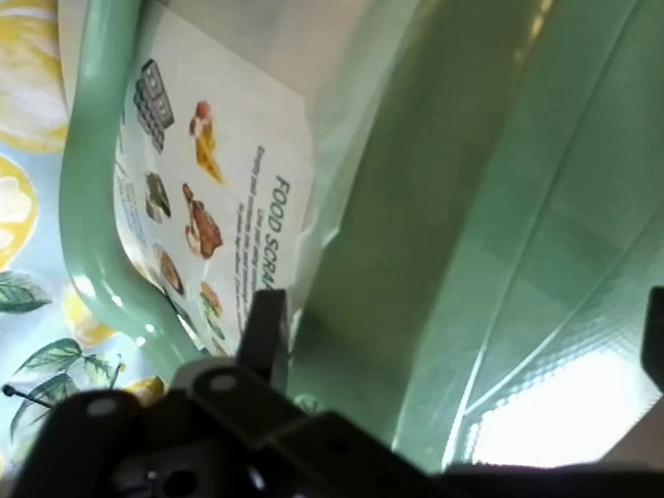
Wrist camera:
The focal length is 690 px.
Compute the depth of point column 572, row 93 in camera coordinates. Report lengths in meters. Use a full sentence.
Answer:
From the lens, point column 572, row 93 is about 0.112 m away.
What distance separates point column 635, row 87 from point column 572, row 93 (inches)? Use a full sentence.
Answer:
From point column 635, row 87 to point column 572, row 93 it is 0.6 in.
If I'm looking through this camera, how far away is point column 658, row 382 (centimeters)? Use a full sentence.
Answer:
The camera sees point column 658, row 382 at a depth of 15.5 cm.
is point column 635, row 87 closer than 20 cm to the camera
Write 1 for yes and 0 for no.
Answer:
1
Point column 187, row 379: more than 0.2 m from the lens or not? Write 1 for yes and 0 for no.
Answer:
0
